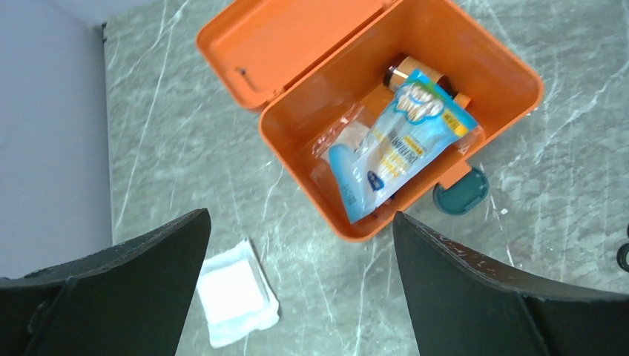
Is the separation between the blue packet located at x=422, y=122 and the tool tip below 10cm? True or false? False.
